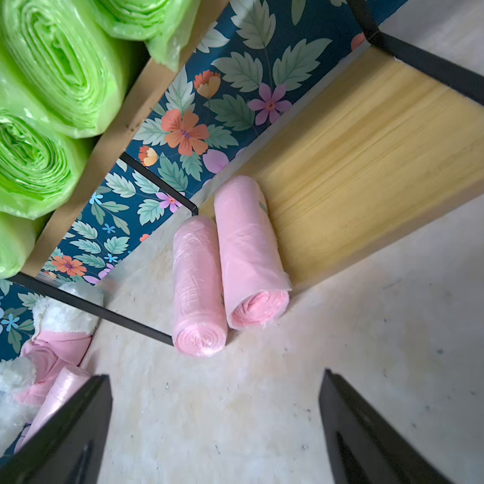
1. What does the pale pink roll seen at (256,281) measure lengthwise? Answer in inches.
5.2
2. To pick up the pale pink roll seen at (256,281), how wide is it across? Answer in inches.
1.8
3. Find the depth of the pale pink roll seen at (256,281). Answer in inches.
7.4
